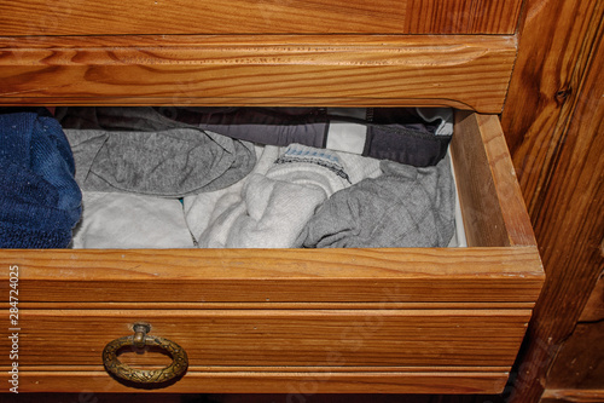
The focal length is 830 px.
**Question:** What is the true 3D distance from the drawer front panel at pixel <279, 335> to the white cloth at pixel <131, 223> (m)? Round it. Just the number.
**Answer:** 0.25

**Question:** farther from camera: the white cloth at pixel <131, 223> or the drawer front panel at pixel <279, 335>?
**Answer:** white cloth

